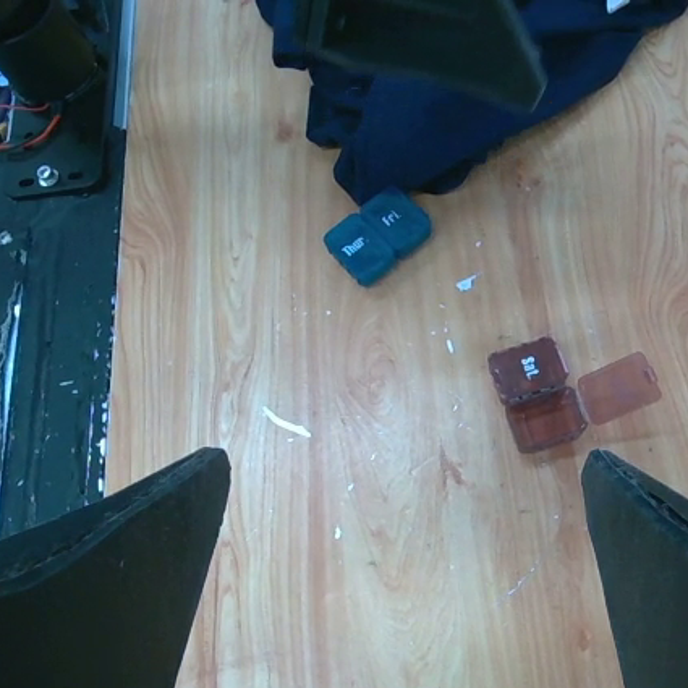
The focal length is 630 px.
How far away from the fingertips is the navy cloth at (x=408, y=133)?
roughly 27.2 cm
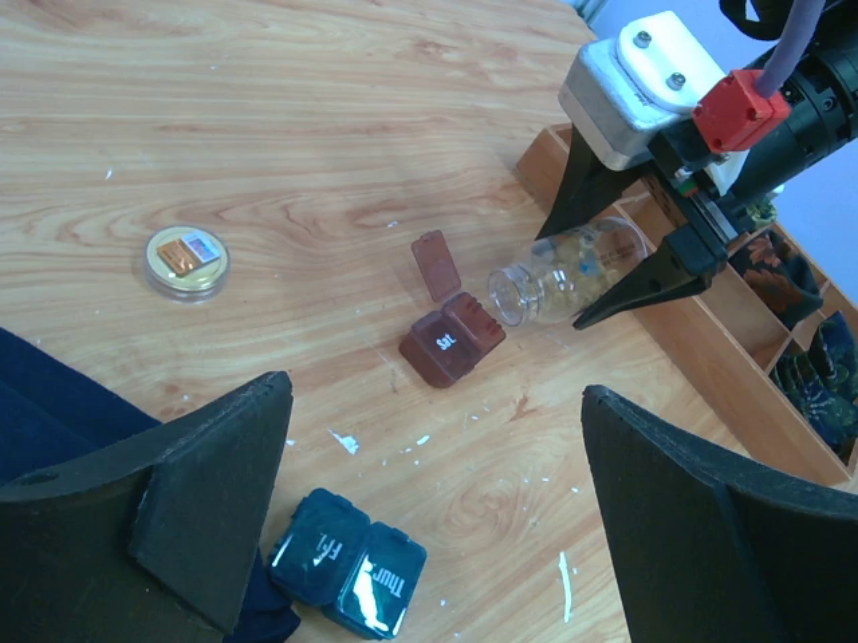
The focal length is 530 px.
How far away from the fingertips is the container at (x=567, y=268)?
roughly 17.0 cm
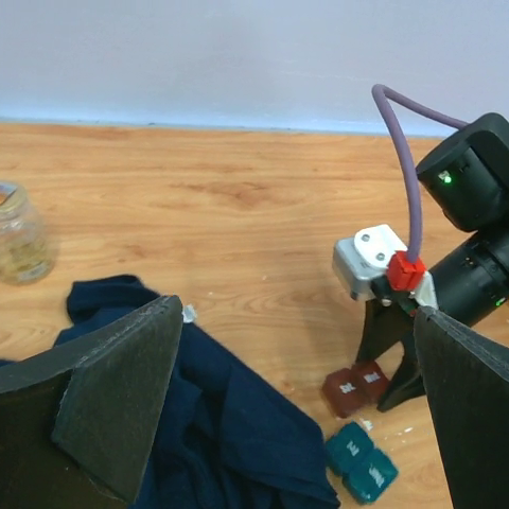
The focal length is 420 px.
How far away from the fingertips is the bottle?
roughly 33.0 cm
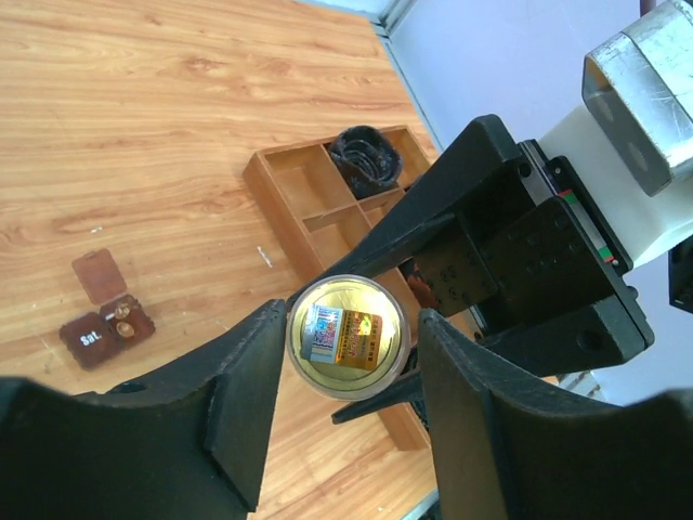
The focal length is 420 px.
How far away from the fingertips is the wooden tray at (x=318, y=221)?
roughly 32.7 cm
